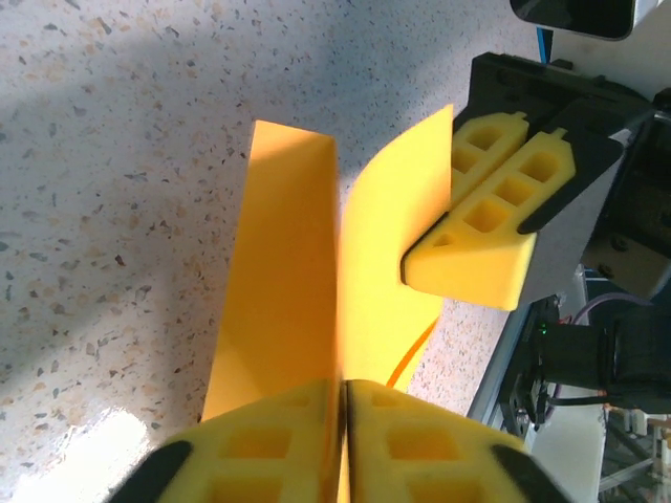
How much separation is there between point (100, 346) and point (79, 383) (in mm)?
11

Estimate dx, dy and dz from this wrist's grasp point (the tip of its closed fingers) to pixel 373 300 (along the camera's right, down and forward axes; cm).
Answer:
(1.0, -1.9, 3.2)

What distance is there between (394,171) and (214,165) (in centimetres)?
7.2

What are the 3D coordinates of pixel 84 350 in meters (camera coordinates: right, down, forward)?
(-0.070, 0.028, 0.113)

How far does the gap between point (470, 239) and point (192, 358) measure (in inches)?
3.89

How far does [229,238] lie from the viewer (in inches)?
5.91

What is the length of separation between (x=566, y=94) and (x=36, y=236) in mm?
169

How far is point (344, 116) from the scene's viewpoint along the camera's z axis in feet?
0.667

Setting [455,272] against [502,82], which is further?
[502,82]

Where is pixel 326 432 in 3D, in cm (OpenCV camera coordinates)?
(-0.1, 3.0, 6.6)

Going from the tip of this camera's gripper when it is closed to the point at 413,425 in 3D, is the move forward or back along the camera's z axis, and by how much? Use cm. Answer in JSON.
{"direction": "back", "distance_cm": 2.4}

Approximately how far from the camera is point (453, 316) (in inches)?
11.65

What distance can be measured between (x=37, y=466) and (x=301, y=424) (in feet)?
0.274

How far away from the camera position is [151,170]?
0.128 meters

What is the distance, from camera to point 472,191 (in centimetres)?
13.3

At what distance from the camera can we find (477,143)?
0.474 feet

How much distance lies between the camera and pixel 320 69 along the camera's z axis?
190mm

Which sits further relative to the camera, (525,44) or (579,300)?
(579,300)

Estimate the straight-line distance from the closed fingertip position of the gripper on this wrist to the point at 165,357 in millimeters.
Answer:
67

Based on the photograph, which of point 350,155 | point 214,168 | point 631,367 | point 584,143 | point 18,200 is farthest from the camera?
point 631,367

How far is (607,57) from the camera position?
143 millimetres

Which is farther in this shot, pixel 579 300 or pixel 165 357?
pixel 579 300

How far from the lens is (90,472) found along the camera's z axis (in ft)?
0.371

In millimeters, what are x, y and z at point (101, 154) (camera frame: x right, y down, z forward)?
(-68, -28, 117)

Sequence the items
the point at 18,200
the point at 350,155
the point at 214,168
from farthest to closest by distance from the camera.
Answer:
1. the point at 350,155
2. the point at 214,168
3. the point at 18,200

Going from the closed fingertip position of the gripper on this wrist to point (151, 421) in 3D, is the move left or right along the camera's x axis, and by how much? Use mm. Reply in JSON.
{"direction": "left", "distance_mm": 59}

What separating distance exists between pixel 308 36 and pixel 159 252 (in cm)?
12.0
